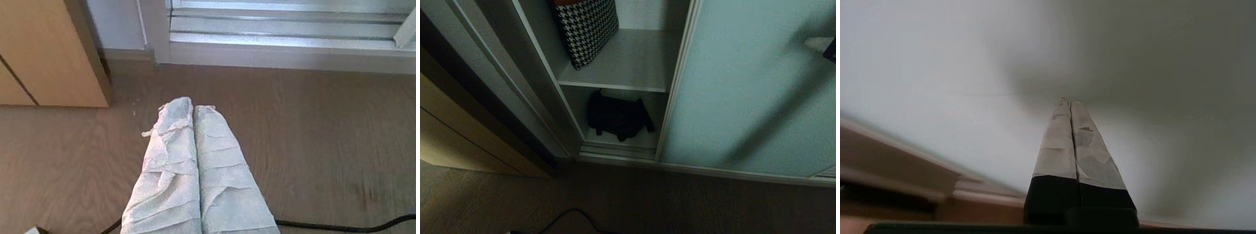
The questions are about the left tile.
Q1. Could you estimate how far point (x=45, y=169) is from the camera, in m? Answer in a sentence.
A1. From the viewpoint of this photo, point (x=45, y=169) is 0.733m away.

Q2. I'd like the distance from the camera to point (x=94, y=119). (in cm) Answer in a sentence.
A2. Point (x=94, y=119) sits 79.1cm from the camera.

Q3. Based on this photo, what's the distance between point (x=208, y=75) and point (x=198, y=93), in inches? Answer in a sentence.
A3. The actual distance between point (x=208, y=75) and point (x=198, y=93) is close to 2.1in.

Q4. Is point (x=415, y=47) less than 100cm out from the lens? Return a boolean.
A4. True

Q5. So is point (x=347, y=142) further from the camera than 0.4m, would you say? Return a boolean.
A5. True

